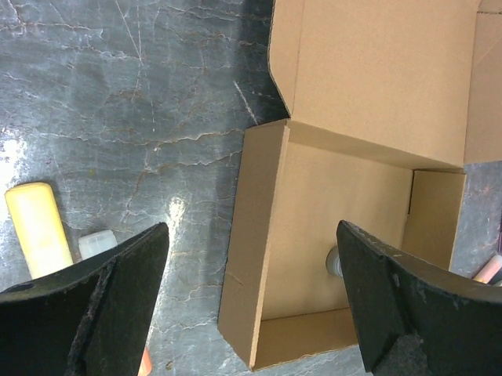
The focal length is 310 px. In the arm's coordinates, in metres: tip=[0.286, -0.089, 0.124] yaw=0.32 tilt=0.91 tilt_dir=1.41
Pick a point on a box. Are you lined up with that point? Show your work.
Box: pixel (373, 146)
Where the gripper would land, going straight down: (180, 200)
Offset right in the image ≈ 0.167 m
Offset up in the image ≈ 0.044 m
Image right, in the arm's axes = (cos(yaw), sin(yaw)) = (cos(0.32), sin(0.32)) = (0.949, 0.315)
Image up, in the arm's axes = (-sin(yaw), cos(yaw)) = (-0.315, 0.949)
Move = offset right × image right + offset up × image up = 0.167 × (0.949, 0.315) + 0.044 × (-0.315, 0.949) = (0.145, 0.094) m
Target = tip + move = (0.286, -0.089) + (0.145, 0.094) = (0.431, 0.005) m
Length of the move = √(0.145² + 0.094²) = 0.173 m
Lined up (within 0.02 m)? 0.173 ≥ 0.02, so no
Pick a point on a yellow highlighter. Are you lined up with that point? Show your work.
Yellow highlighter: pixel (30, 201)
Where the gripper would land, going straight down: (180, 200)
Offset right in the image ≈ -0.097 m
Offset up in the image ≈ 0.009 m
Image right, in the arm's axes = (cos(yaw), sin(yaw)) = (cos(0.32), sin(0.32)) = (0.949, 0.315)
Image up, in the arm's axes = (-sin(yaw), cos(yaw)) = (-0.315, 0.949)
Move = offset right × image right + offset up × image up = -0.097 × (0.949, 0.315) + 0.009 × (-0.315, 0.949) = (-0.095, -0.022) m
Target = tip + move = (0.286, -0.089) + (-0.095, -0.022) = (0.191, -0.111) m
Length of the move = √((-0.095)² + (-0.022)²) = 0.098 m
Lined up (within 0.02 m)? 0.098 ≥ 0.02, so no
